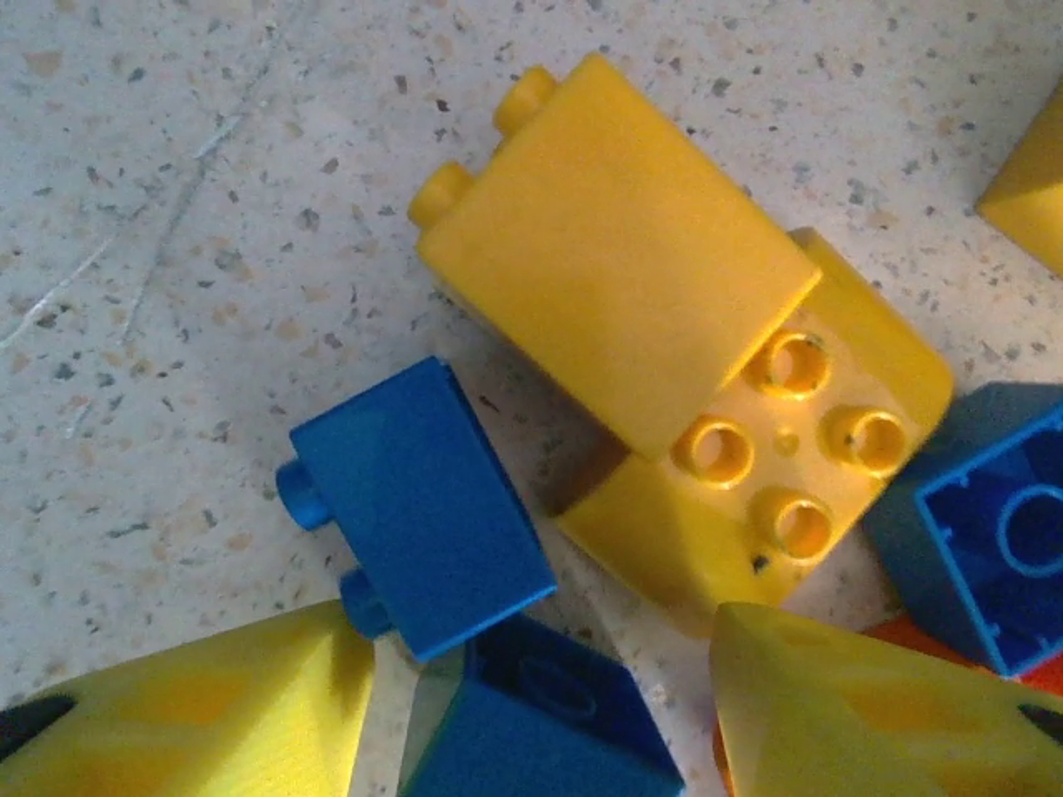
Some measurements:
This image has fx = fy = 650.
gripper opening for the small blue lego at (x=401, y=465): 0.020 m
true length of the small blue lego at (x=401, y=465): 0.031 m
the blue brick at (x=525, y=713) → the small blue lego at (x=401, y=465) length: 0.033 m
